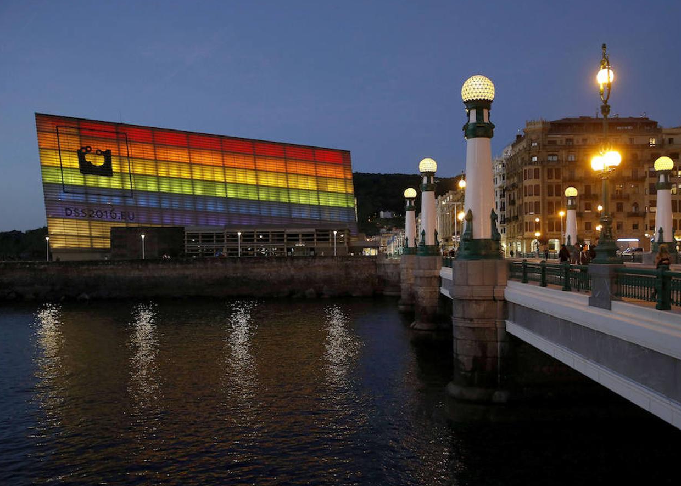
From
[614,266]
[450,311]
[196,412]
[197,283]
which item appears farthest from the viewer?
[197,283]

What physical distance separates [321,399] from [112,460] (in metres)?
8.45

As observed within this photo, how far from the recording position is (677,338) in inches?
368

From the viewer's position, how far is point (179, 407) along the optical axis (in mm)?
22832

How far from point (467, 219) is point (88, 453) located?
45.0 ft

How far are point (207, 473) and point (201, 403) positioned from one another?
7.27 m

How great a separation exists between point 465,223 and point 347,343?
18.5 m

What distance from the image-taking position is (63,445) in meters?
18.8

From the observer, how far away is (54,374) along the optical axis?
29575mm

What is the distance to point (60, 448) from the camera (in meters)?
18.4

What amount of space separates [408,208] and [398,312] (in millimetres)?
9455

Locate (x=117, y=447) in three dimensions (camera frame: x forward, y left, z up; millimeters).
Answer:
(18457, 6791, -6224)

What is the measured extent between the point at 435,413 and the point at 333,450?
4438 mm

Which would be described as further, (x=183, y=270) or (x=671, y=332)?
(x=183, y=270)

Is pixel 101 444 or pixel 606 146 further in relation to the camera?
pixel 101 444

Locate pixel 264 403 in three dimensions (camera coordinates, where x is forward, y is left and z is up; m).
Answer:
(23.07, 2.87, -6.13)

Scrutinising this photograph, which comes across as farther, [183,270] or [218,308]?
[183,270]

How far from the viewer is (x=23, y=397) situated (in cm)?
2508

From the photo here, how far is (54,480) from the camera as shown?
1610 centimetres

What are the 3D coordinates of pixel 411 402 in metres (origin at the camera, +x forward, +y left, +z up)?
(22.36, -2.60, -5.90)

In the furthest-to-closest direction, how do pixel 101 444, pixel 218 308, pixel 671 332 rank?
pixel 218 308 > pixel 101 444 > pixel 671 332

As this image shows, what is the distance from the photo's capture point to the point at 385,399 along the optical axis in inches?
909

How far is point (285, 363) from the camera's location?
3109 centimetres
